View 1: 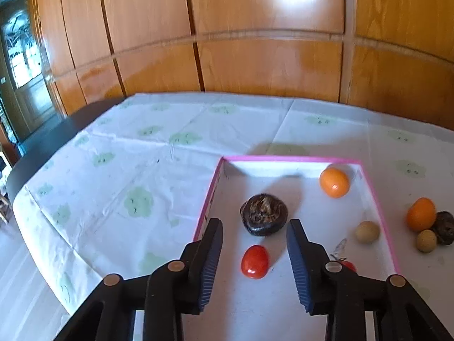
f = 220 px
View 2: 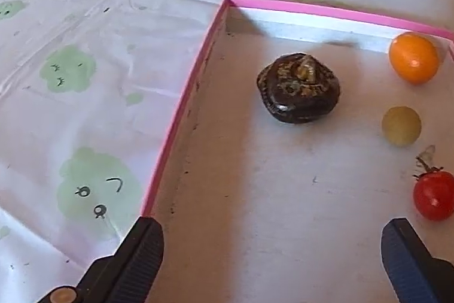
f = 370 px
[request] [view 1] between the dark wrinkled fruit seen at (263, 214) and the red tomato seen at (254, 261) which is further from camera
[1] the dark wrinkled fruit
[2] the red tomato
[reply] [1]
